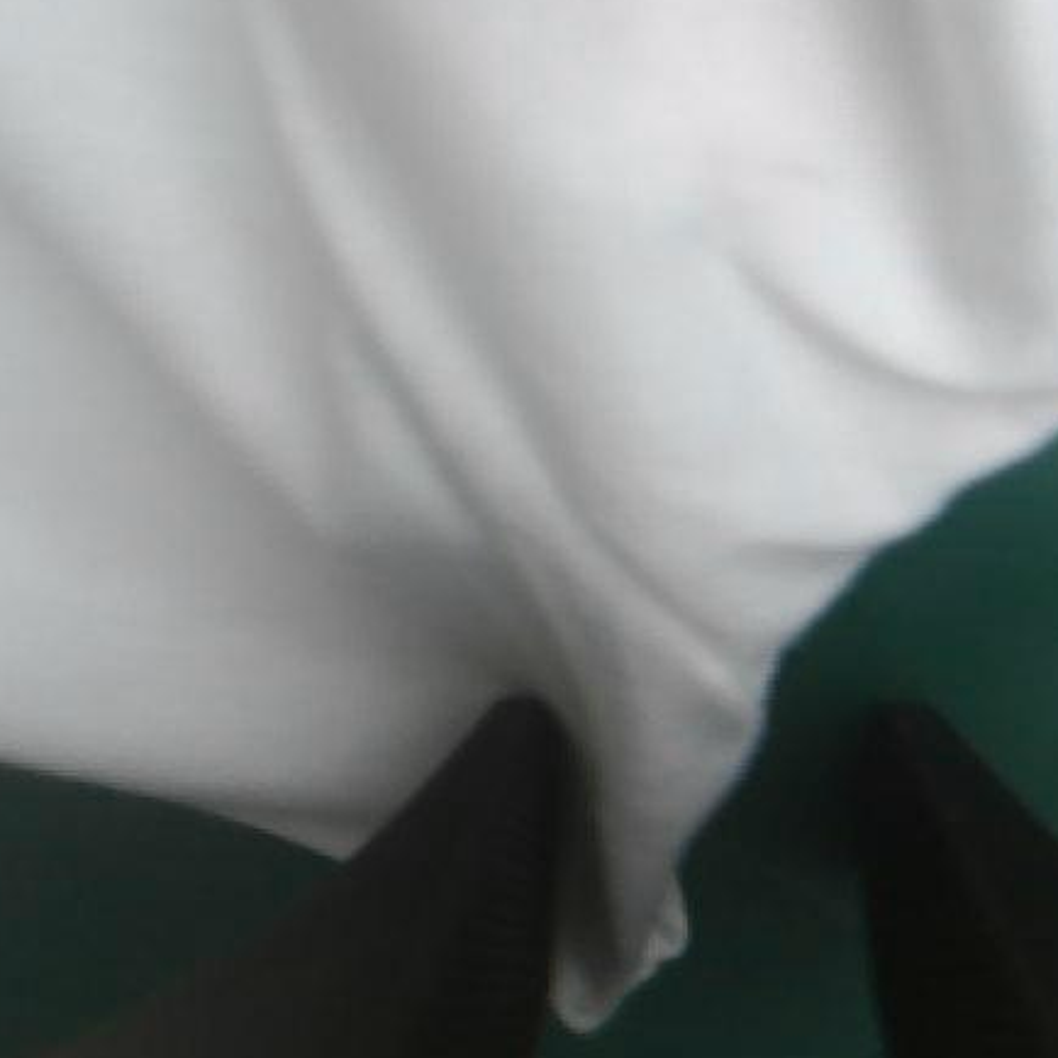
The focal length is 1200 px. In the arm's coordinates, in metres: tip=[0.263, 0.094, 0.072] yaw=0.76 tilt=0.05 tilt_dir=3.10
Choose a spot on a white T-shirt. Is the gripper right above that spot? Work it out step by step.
White T-shirt: at (440, 327)
Spot straight below the gripper: (713, 789)
Error right in the picture ≈ -0.022 m
Error up in the picture ≈ 0.050 m
Picture right, in the arm's axes = (cos(yaw), sin(yaw)) = (cos(0.76), sin(0.76)) = (0.725, 0.689)
Picture up, in the arm's axes = (-sin(yaw), cos(yaw)) = (-0.689, 0.725)
Move = error right × picture right + error up × picture up = -0.022 × (0.725, 0.689) + 0.050 × (-0.689, 0.725) = (-0.050, 0.021) m
Target = tip + move = (0.263, 0.094) + (-0.050, 0.021) = (0.213, 0.115) m
Length of the move = √((-0.050)² + 0.021²) = 0.054 m
Lined up (within 0.02 m)? 0.054 ≥ 0.02, so no
